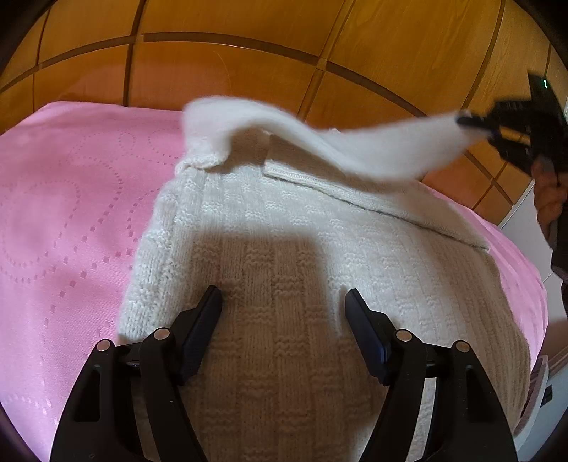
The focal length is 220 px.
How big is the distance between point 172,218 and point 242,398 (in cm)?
10.6

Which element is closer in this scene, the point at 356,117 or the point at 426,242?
the point at 426,242

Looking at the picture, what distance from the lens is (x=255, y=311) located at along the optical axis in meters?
0.10

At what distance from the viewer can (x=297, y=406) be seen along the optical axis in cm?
7.6

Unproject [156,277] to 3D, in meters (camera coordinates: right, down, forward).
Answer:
(-0.063, 0.019, 0.096)

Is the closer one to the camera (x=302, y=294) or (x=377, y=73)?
(x=302, y=294)

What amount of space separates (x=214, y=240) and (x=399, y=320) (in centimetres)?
12.9

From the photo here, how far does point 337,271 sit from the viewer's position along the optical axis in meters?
0.14

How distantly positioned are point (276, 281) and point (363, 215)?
0.385 feet

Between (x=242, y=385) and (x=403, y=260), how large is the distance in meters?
0.16

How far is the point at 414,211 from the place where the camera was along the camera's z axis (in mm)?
221

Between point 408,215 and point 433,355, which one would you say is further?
point 408,215

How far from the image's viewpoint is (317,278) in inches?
5.14

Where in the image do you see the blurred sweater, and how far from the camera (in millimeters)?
(284, 249), 138 millimeters

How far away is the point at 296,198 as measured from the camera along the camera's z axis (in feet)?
0.58

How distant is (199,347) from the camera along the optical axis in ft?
0.24

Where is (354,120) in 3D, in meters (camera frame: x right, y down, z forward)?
(0.147, -0.242, 0.386)

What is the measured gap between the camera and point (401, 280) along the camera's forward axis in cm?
15.0
